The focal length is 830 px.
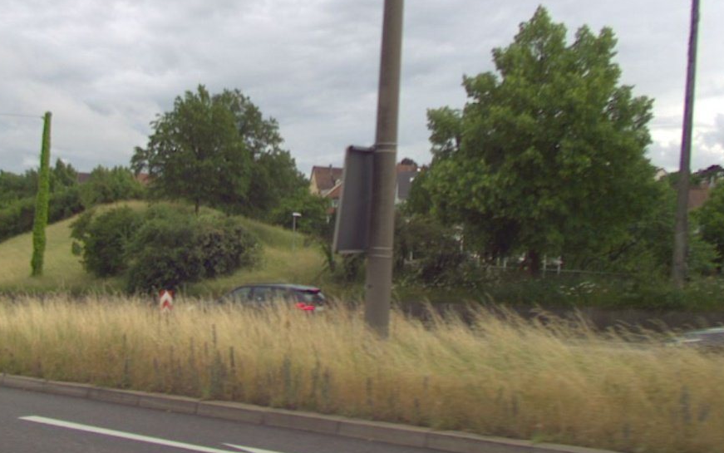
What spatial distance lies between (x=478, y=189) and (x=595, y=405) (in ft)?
71.0

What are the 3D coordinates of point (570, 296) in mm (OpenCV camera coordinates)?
(7104, 2413, 30919)

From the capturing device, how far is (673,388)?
918 cm

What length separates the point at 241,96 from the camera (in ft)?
216

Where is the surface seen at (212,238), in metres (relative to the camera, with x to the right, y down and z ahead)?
(-7.66, 0.54, 41.79)

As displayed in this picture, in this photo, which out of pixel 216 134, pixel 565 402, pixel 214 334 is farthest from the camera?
pixel 216 134

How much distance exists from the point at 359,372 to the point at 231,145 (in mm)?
52357

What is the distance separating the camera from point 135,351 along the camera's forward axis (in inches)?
460

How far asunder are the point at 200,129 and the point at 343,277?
27.7 m

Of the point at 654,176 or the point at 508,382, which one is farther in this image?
the point at 654,176

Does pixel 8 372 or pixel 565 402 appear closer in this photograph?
pixel 565 402

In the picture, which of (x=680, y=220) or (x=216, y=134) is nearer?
(x=680, y=220)

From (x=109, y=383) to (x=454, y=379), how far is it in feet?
15.1

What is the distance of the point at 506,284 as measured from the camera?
32052 mm

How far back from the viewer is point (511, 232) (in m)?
32.2

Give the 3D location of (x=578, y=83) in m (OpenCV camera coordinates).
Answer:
(6.98, -4.59, 29.79)

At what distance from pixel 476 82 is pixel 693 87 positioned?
7.11 meters

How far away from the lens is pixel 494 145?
1299 inches

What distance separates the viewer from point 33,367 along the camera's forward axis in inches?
473

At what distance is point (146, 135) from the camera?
60.4m

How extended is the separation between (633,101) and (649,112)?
1802 millimetres

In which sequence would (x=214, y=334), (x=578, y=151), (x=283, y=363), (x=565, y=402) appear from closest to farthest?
(x=565, y=402)
(x=283, y=363)
(x=214, y=334)
(x=578, y=151)

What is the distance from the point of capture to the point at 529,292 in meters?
31.4
